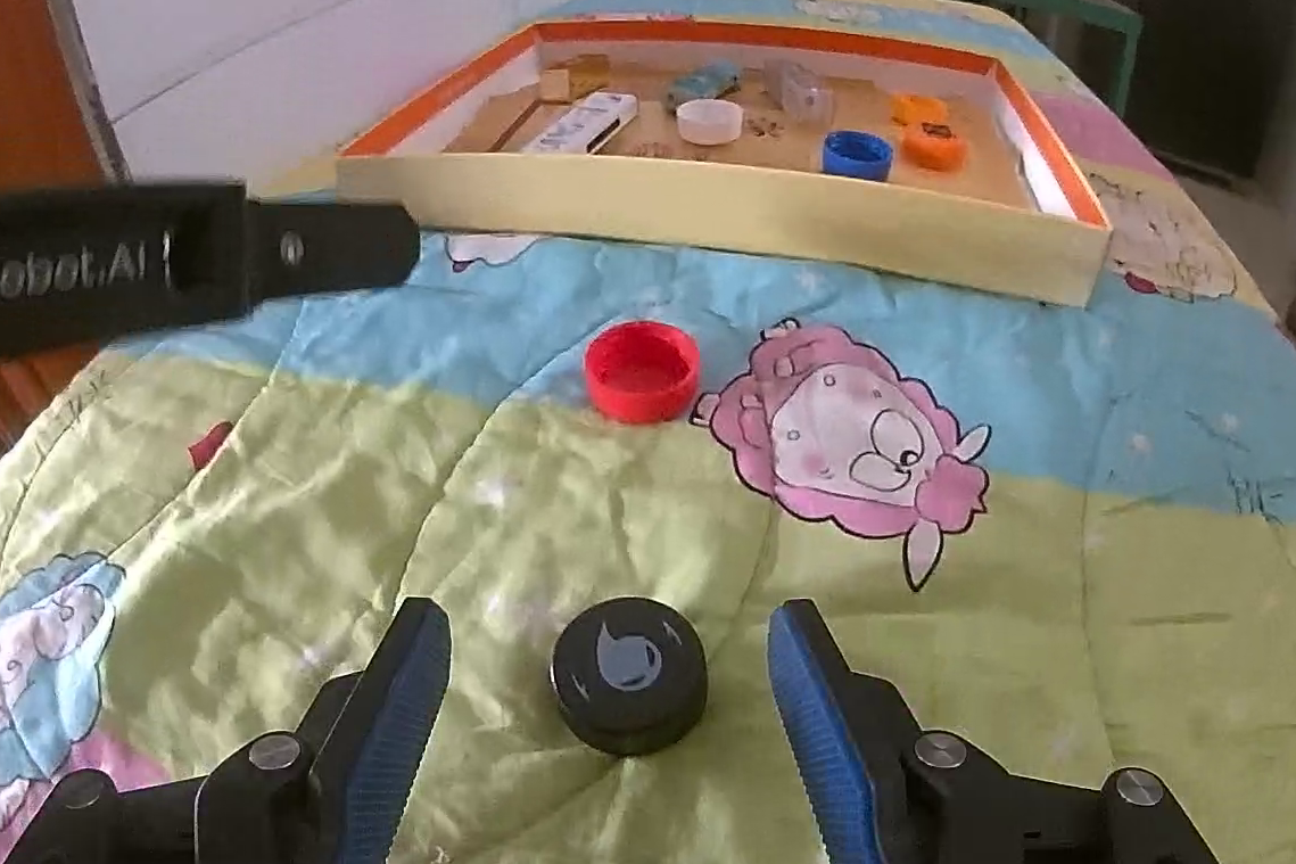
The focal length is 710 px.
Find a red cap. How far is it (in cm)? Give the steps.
Pixel: (642, 371)
Opposite edges: (583, 372), (700, 372)
Size in pixels = 700 - 583 = 117 px
True size ≈ 3.1 cm
Distance = focal length * true size / size in pixels = 710 * 3.1 / 117 = 18.8 cm
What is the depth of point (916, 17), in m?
0.553
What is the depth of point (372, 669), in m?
0.092
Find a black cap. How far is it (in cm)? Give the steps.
Pixel: (630, 693)
Opposite edges: (553, 691), (706, 662)
Size in pixels = sqrt((706 - 553)^2 + (691 - 662)^2) = 156 px
True size ≈ 2.9 cm
Distance = focal length * true size / size in pixels = 710 * 2.9 / 156 = 13.2 cm
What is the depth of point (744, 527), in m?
0.159
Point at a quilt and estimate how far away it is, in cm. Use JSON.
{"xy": [1140, 619], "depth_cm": 12.7}
